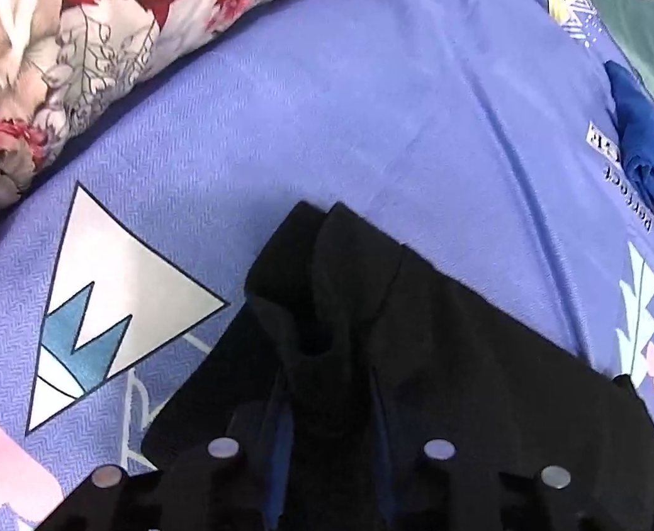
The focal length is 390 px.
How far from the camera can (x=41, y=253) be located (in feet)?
0.454

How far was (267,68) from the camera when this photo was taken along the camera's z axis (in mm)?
210

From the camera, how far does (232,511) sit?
60 millimetres

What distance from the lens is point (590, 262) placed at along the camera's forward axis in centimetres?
27.9

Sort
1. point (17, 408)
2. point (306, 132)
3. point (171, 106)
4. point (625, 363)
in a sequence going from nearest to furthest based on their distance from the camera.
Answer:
1. point (17, 408)
2. point (171, 106)
3. point (306, 132)
4. point (625, 363)

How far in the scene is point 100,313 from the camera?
0.149m

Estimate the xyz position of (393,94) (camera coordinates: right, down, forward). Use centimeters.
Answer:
(4.5, -11.8, 24.6)

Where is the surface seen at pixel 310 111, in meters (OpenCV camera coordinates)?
(-0.010, -0.091, 0.216)

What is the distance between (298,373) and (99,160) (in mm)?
134

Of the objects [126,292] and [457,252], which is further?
[457,252]

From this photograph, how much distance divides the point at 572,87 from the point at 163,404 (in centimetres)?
45.0

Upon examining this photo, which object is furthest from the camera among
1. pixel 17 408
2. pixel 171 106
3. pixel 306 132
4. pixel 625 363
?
pixel 625 363

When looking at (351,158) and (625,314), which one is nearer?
(351,158)

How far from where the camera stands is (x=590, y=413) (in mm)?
194

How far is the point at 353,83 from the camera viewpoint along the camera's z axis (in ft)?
0.774

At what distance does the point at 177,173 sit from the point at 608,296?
0.348 meters

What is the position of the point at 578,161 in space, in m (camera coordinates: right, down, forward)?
(0.237, -0.100, 0.301)

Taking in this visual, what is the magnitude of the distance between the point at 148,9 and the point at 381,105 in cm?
16.0

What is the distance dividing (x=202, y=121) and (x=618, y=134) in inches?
17.24

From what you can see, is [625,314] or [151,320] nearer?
[151,320]

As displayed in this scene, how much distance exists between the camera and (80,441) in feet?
0.416

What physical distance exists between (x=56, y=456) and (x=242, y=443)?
113mm

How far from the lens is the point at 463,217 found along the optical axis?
0.241 meters
